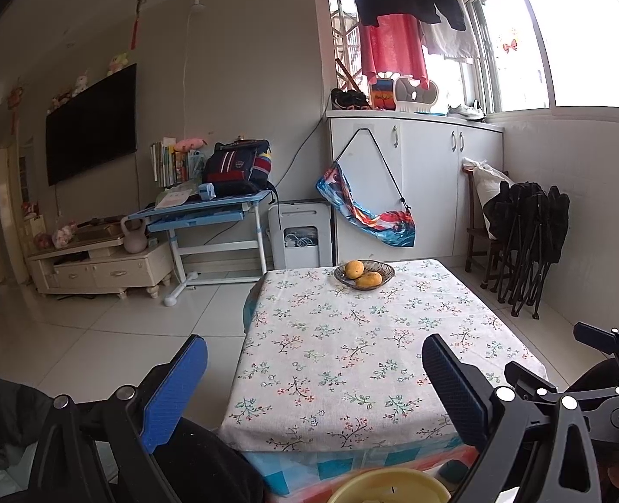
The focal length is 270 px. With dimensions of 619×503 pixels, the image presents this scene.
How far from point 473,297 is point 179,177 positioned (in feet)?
5.475

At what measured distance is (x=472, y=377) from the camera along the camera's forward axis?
76mm

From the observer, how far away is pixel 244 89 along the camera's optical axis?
1464mm

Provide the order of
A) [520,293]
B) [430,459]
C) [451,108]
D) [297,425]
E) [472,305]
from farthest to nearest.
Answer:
[451,108]
[520,293]
[472,305]
[430,459]
[297,425]

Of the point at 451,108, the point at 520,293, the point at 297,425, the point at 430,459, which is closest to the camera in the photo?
the point at 297,425

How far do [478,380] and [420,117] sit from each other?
161.7 cm

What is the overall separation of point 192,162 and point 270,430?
162.3 centimetres

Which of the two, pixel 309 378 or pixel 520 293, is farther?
pixel 520 293

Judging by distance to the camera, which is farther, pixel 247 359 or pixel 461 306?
pixel 461 306

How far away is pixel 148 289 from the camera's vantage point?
1491 millimetres

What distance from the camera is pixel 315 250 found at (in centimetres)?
158.7

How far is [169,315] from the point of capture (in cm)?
134.7

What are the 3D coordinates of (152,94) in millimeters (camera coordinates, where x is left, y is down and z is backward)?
(1107, -1117, -1405)

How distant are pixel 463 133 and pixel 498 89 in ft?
2.133

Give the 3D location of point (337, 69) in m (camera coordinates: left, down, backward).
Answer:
(-0.197, -1.322, -1.603)

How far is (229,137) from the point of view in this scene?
5.161ft

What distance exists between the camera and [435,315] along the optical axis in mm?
485

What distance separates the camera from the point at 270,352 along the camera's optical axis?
1.396 ft

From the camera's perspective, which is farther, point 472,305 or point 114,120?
point 114,120

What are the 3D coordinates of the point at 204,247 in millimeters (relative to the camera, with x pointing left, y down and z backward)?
(679, -29, -1638)

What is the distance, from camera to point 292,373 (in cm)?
37.6

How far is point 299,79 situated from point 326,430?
69.99 inches

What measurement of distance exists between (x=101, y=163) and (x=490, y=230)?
2659mm
